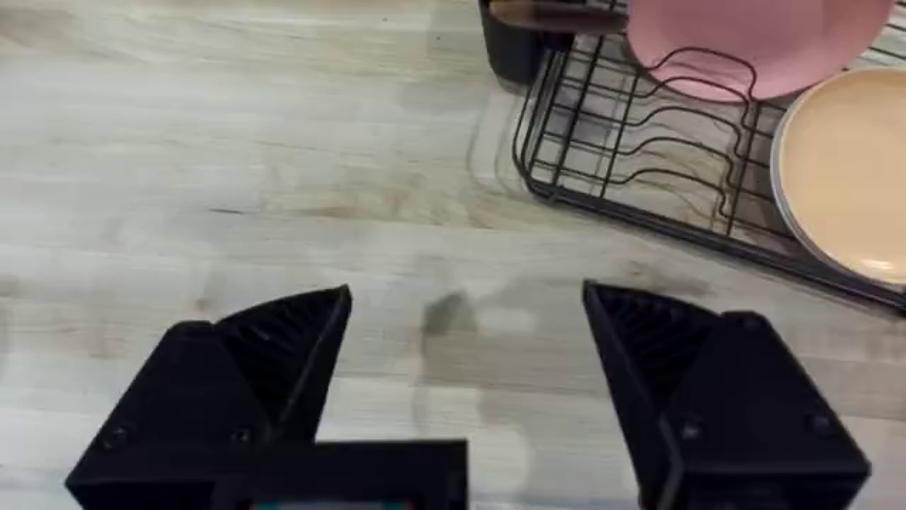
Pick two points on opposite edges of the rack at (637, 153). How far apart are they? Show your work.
True size ≈ 14.7 cm
Edge pixels: (702, 246), (757, 76)
Size in pixels = √((757 - 702)² + (246 - 76)²) = 179 px
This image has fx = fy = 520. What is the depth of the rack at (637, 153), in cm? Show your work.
Depth = focal length × true size / size in pixels = 520 × 14.7 / 179 = 42.7 cm
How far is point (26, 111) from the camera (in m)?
0.483
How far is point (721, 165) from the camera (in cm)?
46.1
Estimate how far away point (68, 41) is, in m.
0.494
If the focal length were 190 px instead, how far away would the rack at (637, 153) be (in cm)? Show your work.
Depth = focal length × true size / size in pixels = 190 × 14.7 / 179 = 15.6 cm
